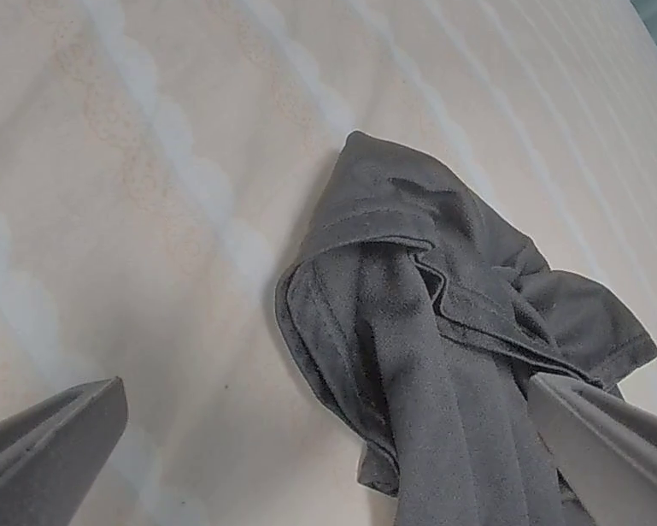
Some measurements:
(1) In terms of distance to the camera, which is greater: the surface at <79, 71> or the surface at <566, 401>?
Solution: The surface at <79, 71> is further away.
(2) What is the distance between the camera and the surface at <391, 284>?
Solution: Around 7 inches.
(3) Length of the straight line joining the surface at <391, 284> and the surface at <240, 331>?
Solution: Somewhere around 2 inches.
(4) Please tell me the depth of the surface at <240, 331> as seen from the camera.
Solution: Approximately 6 inches.
(5) distance the surface at <566, 401> and the surface at <59, 365>
Solution: ~5 inches
(6) Is the surface at <460, 298> farther from the camera than the surface at <146, 163>, or is it the other way around?
Solution: The surface at <460, 298>, I'd say.
(7) Please report the distance between the lens and the surface at <59, 365>.
Solution: 5 inches.
